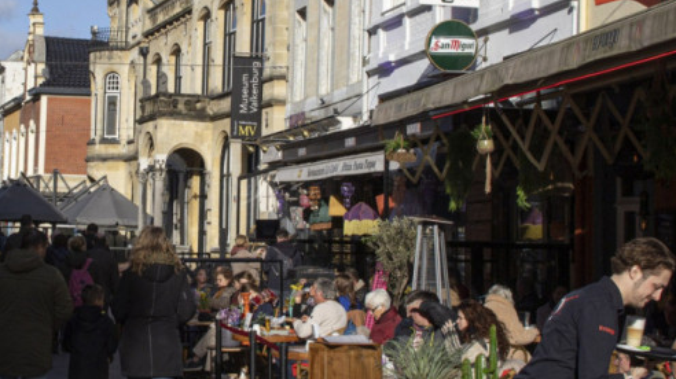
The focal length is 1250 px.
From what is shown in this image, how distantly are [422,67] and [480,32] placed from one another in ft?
7.19

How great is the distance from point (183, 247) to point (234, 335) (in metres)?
26.1

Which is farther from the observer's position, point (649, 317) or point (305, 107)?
point (305, 107)

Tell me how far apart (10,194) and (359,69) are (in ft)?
22.9

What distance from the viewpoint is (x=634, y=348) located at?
19.5ft

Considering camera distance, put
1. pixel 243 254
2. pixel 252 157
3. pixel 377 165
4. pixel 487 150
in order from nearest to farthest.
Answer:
pixel 487 150 < pixel 377 165 < pixel 243 254 < pixel 252 157

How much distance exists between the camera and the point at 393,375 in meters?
9.29

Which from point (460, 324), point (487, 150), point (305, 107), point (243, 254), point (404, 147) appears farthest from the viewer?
point (305, 107)

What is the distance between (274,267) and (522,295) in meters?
5.24

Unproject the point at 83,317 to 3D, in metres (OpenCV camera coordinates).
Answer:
(-2.00, 1.01, 9.83)

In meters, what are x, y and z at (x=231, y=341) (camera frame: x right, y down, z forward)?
(-1.23, 1.75, 14.43)

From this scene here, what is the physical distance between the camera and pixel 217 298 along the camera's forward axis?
16149 millimetres

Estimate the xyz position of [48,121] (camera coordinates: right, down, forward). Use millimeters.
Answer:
(-14002, -3290, 60922)

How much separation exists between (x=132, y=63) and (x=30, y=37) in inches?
996

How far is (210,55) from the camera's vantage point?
3616 centimetres

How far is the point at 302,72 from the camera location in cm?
2748

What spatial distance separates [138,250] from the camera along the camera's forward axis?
9.57m

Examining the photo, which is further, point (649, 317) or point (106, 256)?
point (106, 256)

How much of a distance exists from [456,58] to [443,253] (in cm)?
375

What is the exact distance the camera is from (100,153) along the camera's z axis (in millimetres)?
48842

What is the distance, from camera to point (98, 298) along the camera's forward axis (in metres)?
9.96

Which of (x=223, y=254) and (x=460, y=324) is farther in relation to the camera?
(x=223, y=254)

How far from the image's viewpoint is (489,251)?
17440mm
